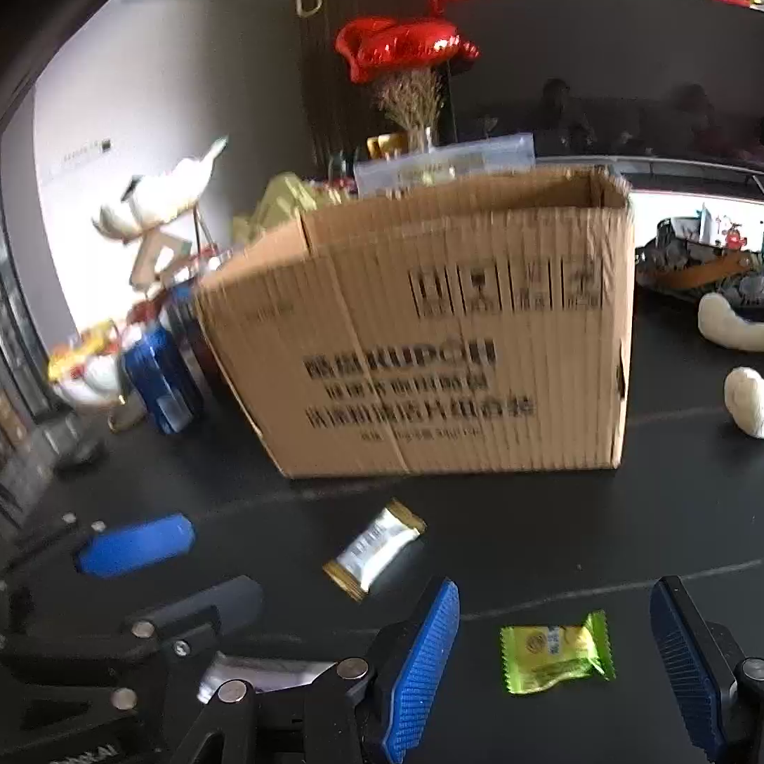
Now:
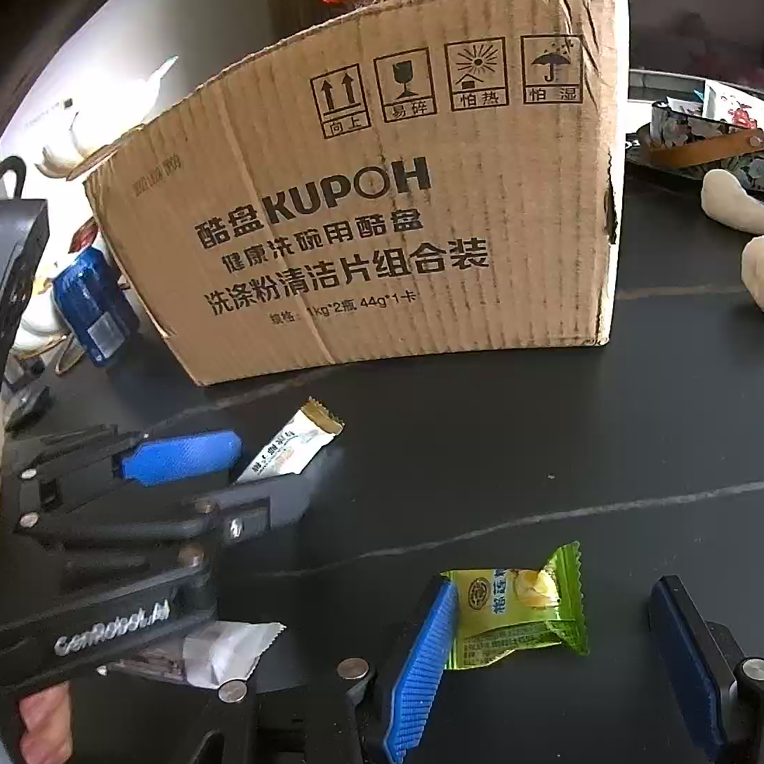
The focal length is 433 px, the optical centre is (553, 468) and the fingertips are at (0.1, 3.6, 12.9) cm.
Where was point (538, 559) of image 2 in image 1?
[579, 620]
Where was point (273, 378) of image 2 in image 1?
[355, 480]
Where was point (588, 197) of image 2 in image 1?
[606, 371]
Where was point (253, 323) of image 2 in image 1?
[344, 437]
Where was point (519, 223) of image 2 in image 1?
[558, 388]
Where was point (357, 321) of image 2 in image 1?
[432, 446]
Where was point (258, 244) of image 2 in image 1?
[358, 382]
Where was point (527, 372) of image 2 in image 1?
[559, 487]
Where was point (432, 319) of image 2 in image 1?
[490, 448]
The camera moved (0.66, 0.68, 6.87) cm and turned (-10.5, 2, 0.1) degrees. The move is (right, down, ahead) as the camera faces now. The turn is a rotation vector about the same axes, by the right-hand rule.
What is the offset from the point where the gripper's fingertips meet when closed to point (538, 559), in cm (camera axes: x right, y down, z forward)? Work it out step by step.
Match in image 1: (579, 620)
Lens distortion: too large to triangulate
Depth ~ 13.5 cm
Right of the camera = (x - centre x) * depth / focal length = (538 - 553) * 13.5 / 433 = -0.5 cm
Down from the camera = (y - centre y) * depth / focal length = (559 - 468) * 13.5 / 433 = 2.8 cm
Offset = (right, down, depth) - fingertips = (-0.5, 2.8, 13.5) - (0.1, 3.6, 12.9) = (-0.6, -0.8, 0.6) cm
Is that point where the fingertips would close? maybe
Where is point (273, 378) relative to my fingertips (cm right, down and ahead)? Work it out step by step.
Match in image 1: (355, 480)
Lens distortion: too large to triangulate
Depth ~ 18.9 cm
Right of the camera ~ -14.7 cm
Down from the camera ~ -4.7 cm
Offset = (right, down, depth) - fingertips = (-14.7, -4.7, 18.9) - (0.1, 3.6, 12.9) = (-14.8, -8.3, 6.0) cm
Is that point where the fingertips would close? no
